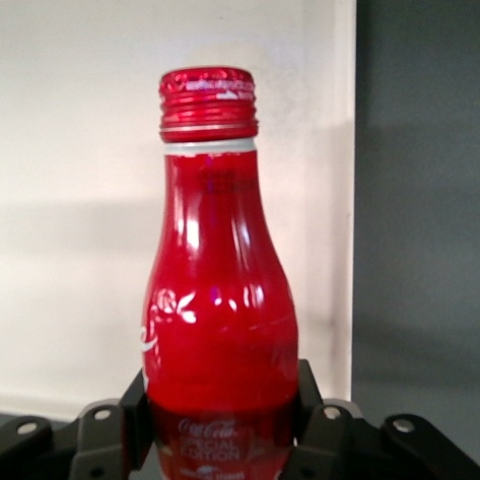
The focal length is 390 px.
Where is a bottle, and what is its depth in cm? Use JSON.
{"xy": [218, 332], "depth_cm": 10.6}
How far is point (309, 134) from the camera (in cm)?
20.1
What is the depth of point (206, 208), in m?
0.106
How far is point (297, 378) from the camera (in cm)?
12.7
